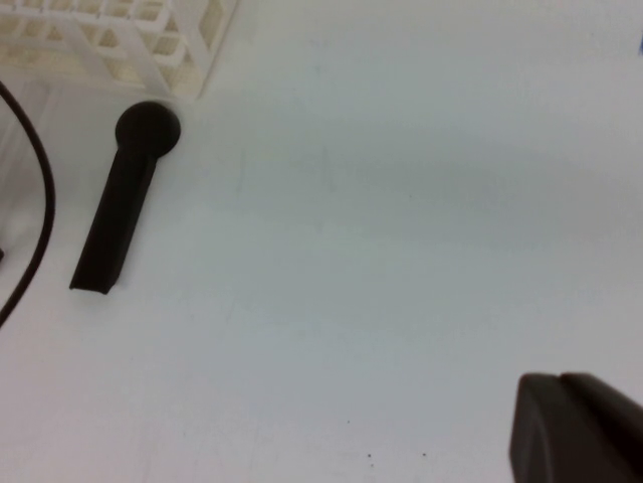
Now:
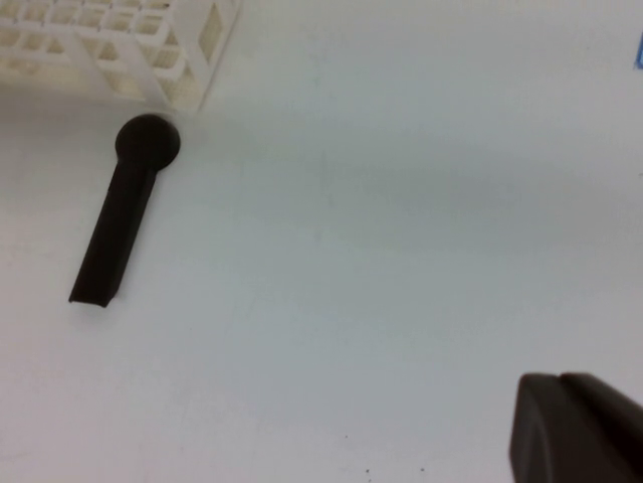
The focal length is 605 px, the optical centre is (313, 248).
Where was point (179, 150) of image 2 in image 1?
[179, 138]
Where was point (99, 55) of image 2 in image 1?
[99, 42]
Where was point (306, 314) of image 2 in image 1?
[307, 301]
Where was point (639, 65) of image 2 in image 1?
[641, 53]
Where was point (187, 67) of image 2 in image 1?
[187, 54]
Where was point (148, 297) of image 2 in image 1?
[148, 284]
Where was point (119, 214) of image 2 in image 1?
[119, 202]
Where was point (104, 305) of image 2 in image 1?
[105, 292]
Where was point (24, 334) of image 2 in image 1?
[25, 321]
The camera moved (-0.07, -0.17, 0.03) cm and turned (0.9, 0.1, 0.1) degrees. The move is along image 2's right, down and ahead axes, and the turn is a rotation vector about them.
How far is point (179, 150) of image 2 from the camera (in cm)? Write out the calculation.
Match in image 1: (179, 138)
Lens distortion: small
With the camera's turn undone = (179, 138) rotated by (-0.9, -0.1, -0.1) degrees = (178, 148)
Parallax in y = 148 - 150 = -2 px, too small to triangulate
Estimated depth: about 44.0 cm
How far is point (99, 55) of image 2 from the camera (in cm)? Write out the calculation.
Match in image 1: (99, 42)
Lens distortion: small
With the camera's turn undone = (99, 42) rotated by (-0.9, -0.1, -0.1) degrees = (99, 53)
Parallax in y = 53 - 55 = -2 px, too small to triangulate
Estimated depth: about 41.3 cm
